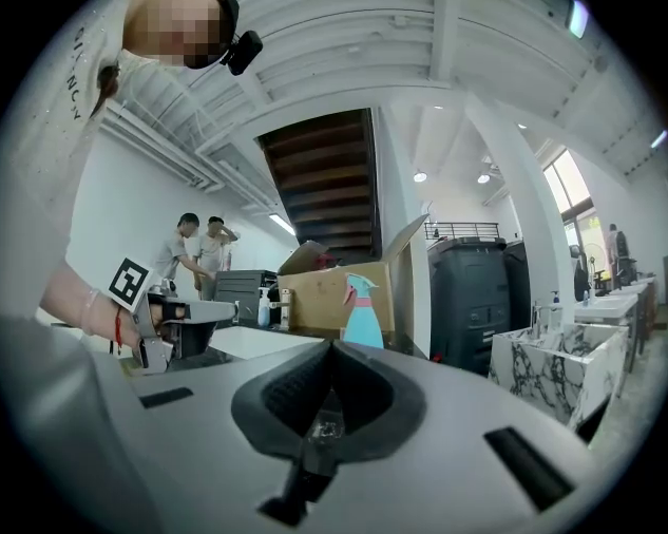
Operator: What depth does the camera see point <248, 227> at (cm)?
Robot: 300.3 centimeters
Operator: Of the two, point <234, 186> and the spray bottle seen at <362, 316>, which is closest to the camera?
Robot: the spray bottle seen at <362, 316>
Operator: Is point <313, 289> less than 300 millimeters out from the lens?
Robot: no
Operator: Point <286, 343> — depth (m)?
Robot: 0.468 meters
